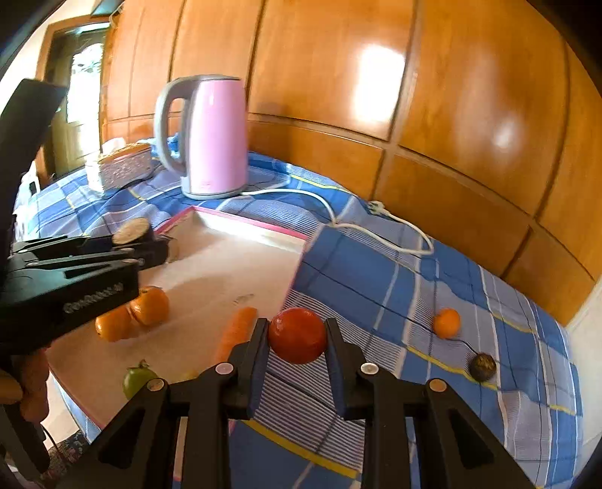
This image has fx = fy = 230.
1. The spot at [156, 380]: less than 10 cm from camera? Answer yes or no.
Yes
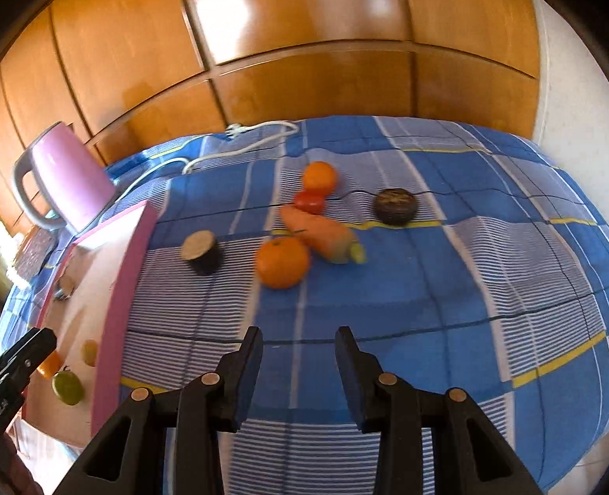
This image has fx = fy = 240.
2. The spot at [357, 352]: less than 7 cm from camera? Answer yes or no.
No
